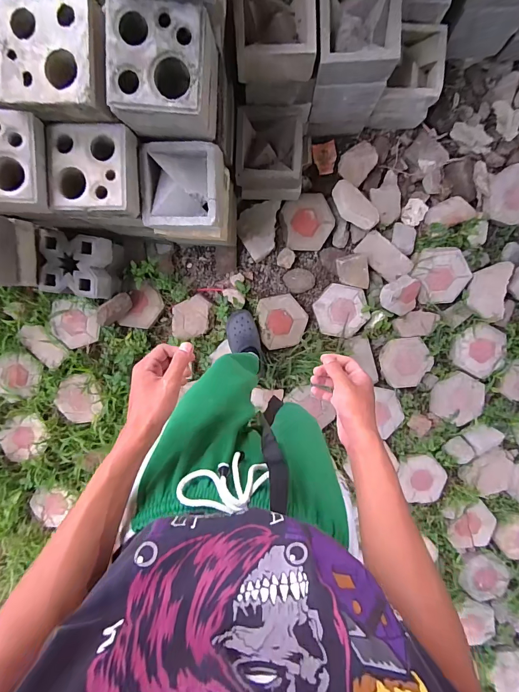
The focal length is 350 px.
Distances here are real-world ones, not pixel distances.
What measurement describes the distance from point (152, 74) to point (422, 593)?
961 millimetres

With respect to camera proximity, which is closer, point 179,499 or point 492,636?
point 179,499

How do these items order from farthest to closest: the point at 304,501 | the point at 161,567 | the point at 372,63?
the point at 372,63 → the point at 304,501 → the point at 161,567

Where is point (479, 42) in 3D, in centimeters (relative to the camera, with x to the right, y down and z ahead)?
(68.6, -94.8, 108.1)

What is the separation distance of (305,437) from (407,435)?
3.146ft

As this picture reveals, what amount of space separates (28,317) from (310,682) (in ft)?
4.799

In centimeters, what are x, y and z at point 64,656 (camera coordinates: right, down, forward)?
(-12.3, 19.5, 21.8)

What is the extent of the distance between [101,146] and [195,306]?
0.620 m

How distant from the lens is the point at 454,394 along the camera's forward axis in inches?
54.48

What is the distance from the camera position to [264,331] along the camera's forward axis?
4.328 feet

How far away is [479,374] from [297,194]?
0.988 m

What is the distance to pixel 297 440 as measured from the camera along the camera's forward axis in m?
0.593

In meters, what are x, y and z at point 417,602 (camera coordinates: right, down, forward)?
(0.157, 0.255, 0.345)

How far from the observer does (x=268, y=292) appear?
133.8cm

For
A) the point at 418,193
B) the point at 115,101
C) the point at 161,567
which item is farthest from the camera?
the point at 418,193

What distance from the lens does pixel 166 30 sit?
687 millimetres

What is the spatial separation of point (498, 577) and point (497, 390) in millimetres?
803

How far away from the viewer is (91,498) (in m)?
0.370

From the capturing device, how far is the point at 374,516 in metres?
0.402

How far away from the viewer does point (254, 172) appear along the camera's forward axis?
3.584ft

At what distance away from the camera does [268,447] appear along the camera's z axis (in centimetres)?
49.6

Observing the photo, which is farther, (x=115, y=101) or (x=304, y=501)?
(x=115, y=101)

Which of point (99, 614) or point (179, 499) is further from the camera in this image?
point (179, 499)
